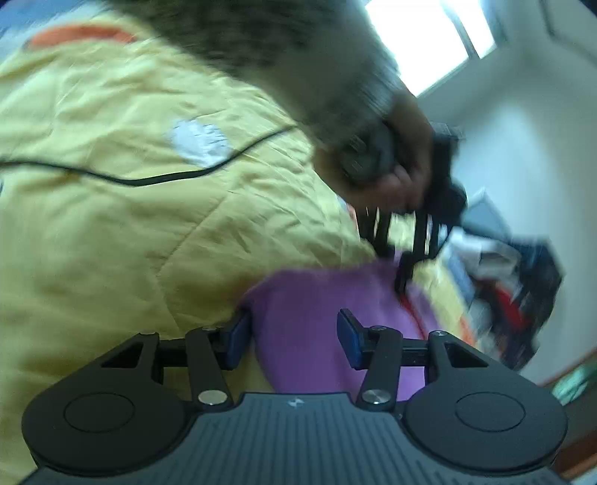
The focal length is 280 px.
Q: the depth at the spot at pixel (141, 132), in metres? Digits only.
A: 0.164
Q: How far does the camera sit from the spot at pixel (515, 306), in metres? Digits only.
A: 1.363
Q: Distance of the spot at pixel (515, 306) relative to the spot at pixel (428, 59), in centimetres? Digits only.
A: 214.8
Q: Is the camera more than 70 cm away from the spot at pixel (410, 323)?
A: no
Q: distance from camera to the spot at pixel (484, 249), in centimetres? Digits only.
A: 145.4
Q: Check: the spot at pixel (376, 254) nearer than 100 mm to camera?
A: no
